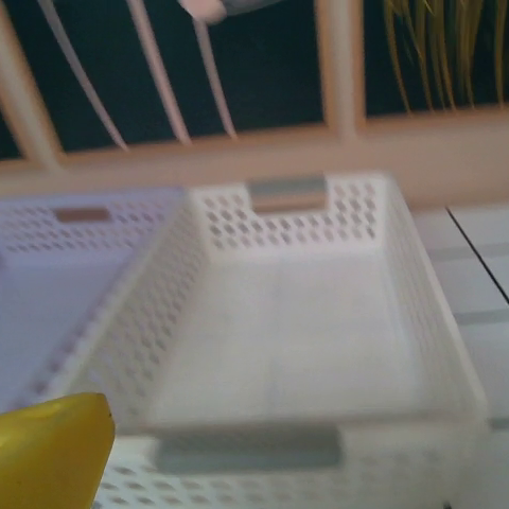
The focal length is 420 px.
In the left-right direction, the white basket at 276,355 is displaced from the claw by 3 cm left.
